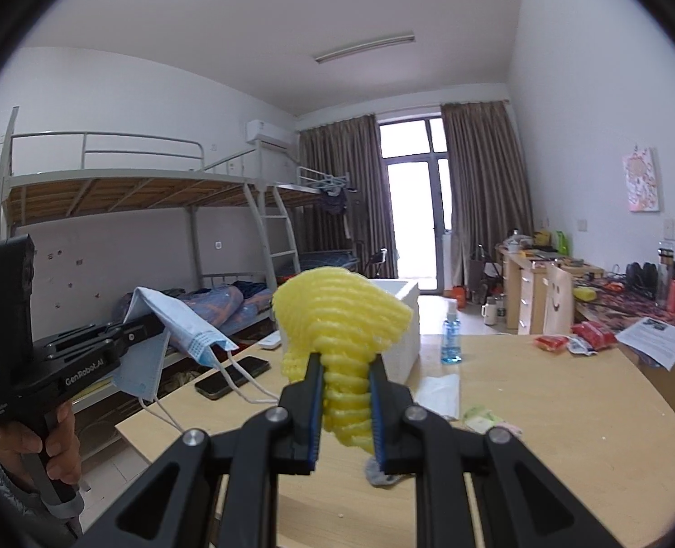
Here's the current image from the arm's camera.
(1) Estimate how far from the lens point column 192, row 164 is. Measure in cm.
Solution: 250.1 cm
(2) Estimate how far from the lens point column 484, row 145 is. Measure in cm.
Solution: 301.5 cm
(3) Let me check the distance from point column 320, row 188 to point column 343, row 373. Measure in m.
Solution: 3.120 m
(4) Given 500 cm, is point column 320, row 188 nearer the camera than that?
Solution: yes
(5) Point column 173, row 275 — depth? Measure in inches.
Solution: 91.6 in
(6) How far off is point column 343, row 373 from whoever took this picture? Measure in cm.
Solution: 10.0 cm
